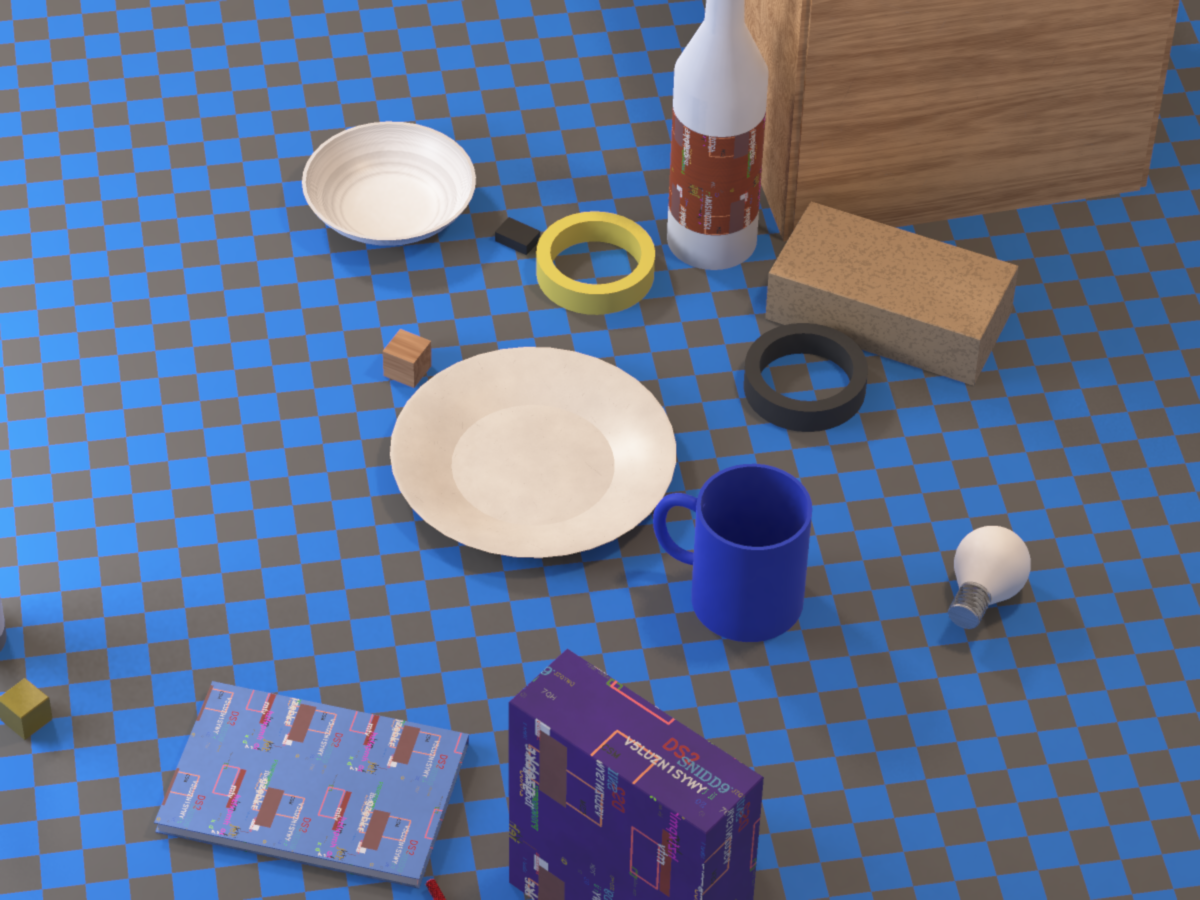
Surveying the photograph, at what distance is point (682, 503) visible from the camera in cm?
265.6

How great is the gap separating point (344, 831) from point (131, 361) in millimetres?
518

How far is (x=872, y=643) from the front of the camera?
268.3cm

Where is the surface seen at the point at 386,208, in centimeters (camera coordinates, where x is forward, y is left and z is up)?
(299.2, 18.1, 20.5)

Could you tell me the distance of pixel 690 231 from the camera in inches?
115.35

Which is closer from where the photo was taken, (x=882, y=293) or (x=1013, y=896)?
(x=1013, y=896)

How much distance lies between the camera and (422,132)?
3016 millimetres

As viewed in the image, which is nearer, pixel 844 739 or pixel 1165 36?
pixel 844 739

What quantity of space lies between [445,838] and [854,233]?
665 mm

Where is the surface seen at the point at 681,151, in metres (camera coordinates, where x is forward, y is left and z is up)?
(2.876, -0.066, 0.243)

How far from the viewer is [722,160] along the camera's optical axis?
286.3cm

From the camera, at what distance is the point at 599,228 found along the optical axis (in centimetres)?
296.4

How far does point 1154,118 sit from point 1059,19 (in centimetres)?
16.4

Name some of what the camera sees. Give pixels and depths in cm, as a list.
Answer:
- block (517,236): 296.2 cm
- cube (407,358): 283.8 cm

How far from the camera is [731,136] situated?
2845 millimetres

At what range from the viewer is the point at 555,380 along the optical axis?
9.343 ft

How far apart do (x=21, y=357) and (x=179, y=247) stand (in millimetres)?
176
